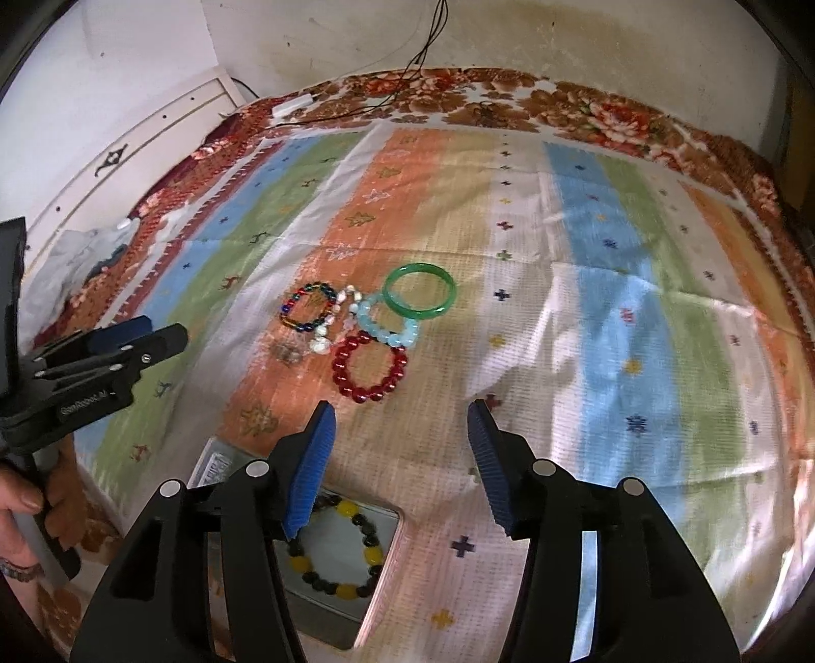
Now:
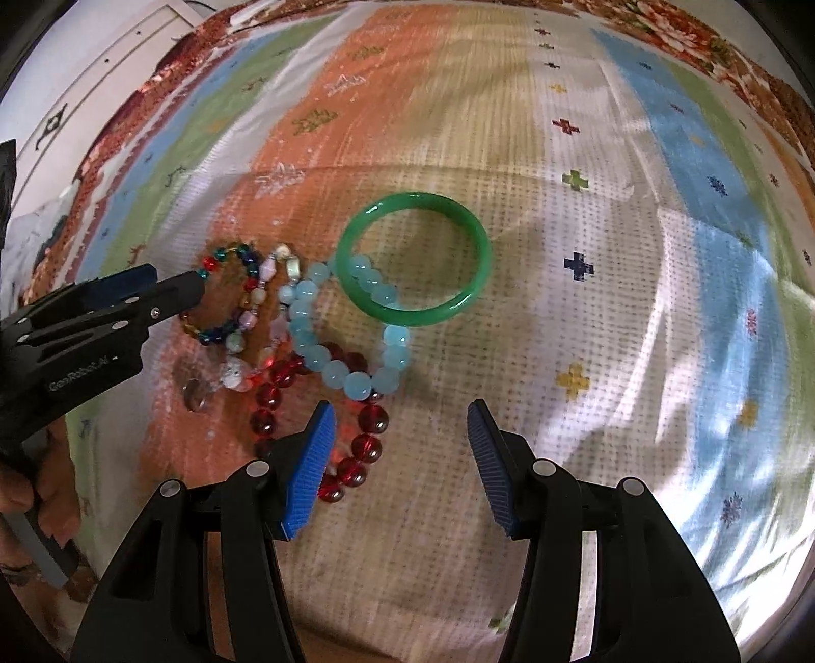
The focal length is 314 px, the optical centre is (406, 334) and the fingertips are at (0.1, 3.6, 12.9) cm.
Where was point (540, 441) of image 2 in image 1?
[482, 368]
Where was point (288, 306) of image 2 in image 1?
[354, 313]
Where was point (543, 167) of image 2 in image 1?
[487, 250]
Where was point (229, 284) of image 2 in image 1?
[316, 302]
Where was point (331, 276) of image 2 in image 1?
[379, 299]
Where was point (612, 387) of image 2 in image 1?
[519, 345]
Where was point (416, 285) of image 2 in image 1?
[420, 304]
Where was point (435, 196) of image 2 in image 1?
[430, 265]
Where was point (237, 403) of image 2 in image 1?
[319, 360]
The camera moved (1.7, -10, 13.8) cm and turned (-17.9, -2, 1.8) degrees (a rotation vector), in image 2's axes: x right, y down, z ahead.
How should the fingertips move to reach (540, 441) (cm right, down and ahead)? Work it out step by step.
Same point in image 1: (482, 368)
Lens distortion: noticeable, but triangulation still works here
Without the rotation = (482, 368) rotated by (17.9, 2, -1.8) degrees = (495, 266)
Parallax in y = 266 − 441 = -175 px
Pixels from centre = 266 − 334 = -68 px
Depth = (focal length × move down − pixels from centre × move ahead) ÷ parallax = (314 × (-10) − (-68) × 13.8) ÷ (-175) = (-3140 − (-938.4)) ÷ (-175) = -2201.6 ÷ (-175) = 12.6 cm
Right of the camera ≈ 6.0 cm
Down from the camera ≈ 4.8 cm
From the fingertips = (right, down, depth) − fingertips = (6.0, 4.8, 12.6) − (0.1, 3.6, 12.9) = (5.9, 1.2, -0.3) cm
Between the fingers? no
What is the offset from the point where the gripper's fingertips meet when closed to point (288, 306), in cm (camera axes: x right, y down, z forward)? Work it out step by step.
Same point in image 1: (354, 313)
Lens distortion: small
Without the rotation = (354, 313) rotated by (17.9, 2, -1.8) degrees = (360, 211)
Parallax in y = 211 − 306 = -95 px
Pixels from centre = 211 − 334 = -123 px
Depth = (focal length × move down − pixels from centre × move ahead) ÷ parallax = (314 × (-10) − (-123) × 13.8) ÷ (-95) = (-3140 − (-1697.4)) ÷ (-95) = -1442.6 ÷ (-95) = 15.2 cm
Right of the camera ≈ -6.0 cm
Down from the camera ≈ -1.4 cm
From the fingertips = (right, down, depth) − fingertips = (-6.0, -1.4, 15.2) − (0.1, 3.6, 12.9) = (-6.1, -5.0, 2.3) cm
Between the fingers? no
